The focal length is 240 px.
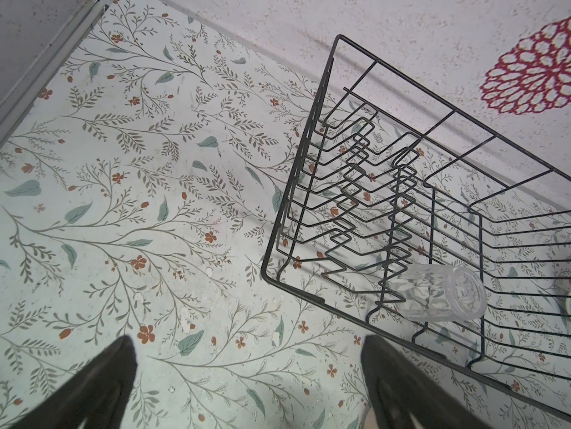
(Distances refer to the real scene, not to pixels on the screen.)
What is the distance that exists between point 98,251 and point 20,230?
0.270 ft

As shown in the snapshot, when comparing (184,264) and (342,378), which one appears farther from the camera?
(342,378)

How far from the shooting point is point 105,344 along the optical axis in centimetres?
23.3

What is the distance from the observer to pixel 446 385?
1.294 ft

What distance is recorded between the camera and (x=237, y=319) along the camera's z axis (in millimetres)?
296

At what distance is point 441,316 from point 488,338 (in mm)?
208

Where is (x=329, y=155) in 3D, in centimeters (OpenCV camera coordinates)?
(7.2, -9.6, 43.2)

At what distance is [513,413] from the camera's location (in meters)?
0.43

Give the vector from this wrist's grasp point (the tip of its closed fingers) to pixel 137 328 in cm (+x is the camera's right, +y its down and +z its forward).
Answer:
(-15.1, 6.9, 15.6)

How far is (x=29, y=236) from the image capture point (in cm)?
22.7

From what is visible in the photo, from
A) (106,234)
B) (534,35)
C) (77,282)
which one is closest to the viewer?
(77,282)

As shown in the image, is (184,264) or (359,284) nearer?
(184,264)

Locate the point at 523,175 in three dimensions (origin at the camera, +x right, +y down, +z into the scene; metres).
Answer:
(0.550, -0.086, 0.651)

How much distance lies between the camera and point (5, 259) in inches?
8.41

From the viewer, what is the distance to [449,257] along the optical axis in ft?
1.55

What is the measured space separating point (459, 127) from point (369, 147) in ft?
0.77

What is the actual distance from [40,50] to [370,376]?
554 millimetres

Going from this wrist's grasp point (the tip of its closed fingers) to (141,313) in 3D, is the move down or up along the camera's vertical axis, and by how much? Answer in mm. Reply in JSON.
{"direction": "down", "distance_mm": 56}

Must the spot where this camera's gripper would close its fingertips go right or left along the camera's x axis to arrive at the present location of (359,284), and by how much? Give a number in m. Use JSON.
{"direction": "right", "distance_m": 0.123}

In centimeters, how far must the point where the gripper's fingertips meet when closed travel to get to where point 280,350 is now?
24.1

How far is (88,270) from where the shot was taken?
243 millimetres

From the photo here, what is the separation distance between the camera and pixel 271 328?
31.0cm

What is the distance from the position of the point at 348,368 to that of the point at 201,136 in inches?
14.46

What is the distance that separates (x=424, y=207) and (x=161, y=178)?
1.502 feet

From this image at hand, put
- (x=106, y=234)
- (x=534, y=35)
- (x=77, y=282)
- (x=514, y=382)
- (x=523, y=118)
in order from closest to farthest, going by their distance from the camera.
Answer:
(x=77, y=282) → (x=106, y=234) → (x=534, y=35) → (x=514, y=382) → (x=523, y=118)

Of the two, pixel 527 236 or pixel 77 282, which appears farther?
pixel 527 236

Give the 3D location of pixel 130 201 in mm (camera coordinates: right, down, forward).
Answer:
(-197, -15, 280)
